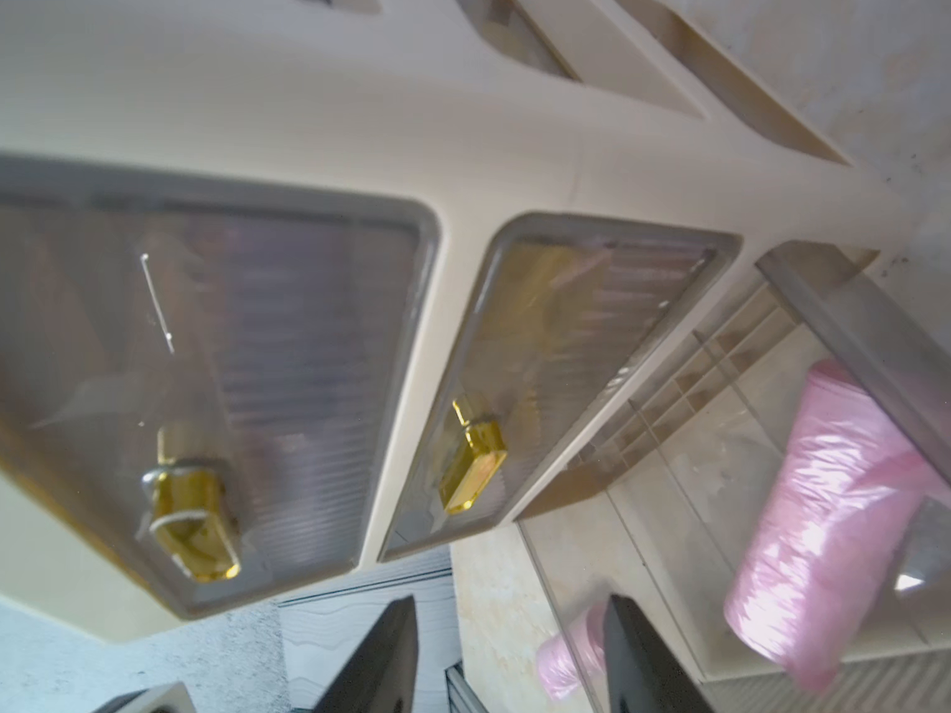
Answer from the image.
Operator: How far left/right must the TCP travel to sit in line with the stored roll near (828, 508)? Round it.
Robot: 4 in to the right or so.
Operator: Can you tell how far the stored roll near (828, 508) is from the camera? Round it.
Robot: Around 5 in.
